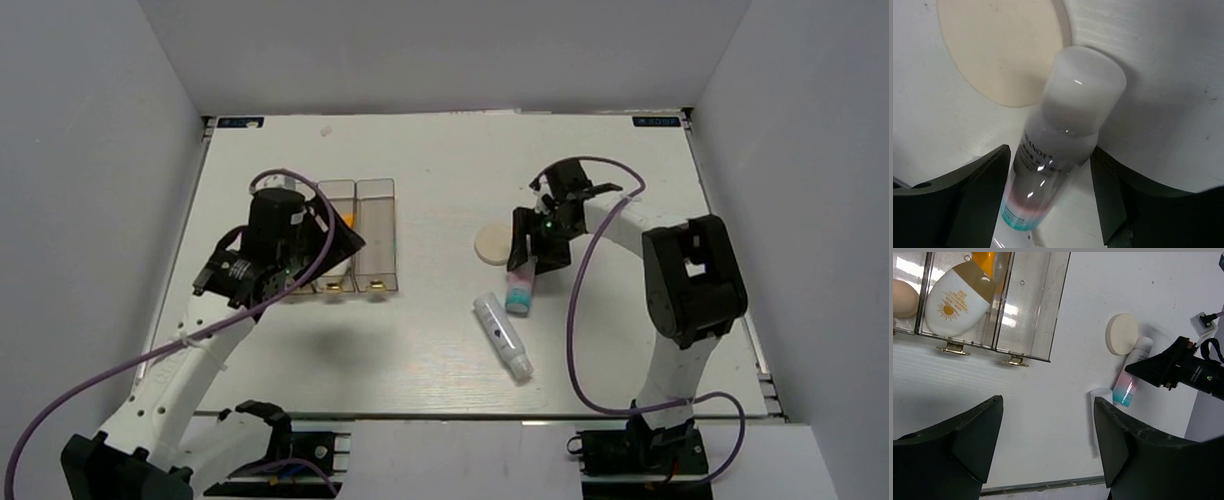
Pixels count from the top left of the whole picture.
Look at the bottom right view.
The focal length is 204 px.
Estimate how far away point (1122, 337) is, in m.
0.431
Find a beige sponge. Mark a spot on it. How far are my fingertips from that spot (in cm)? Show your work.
Where the fingertips would meet: at (1047, 400), depth ≈ 14.9 cm
Beige sponge: at (903, 298), depth ≈ 20.1 cm
Forward = object depth - fingertip depth = 20.1 - 14.9 = 5.2 cm
Right of the fingertips ≈ -14.6 cm
Down from the fingertips ≈ -9.6 cm
Straight-line distance = √(forward² + right² + down²) = √(5.2² + (-14.6)² + (-9.6)²) = 18.2 cm
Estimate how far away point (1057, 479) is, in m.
0.427
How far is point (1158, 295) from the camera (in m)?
0.487
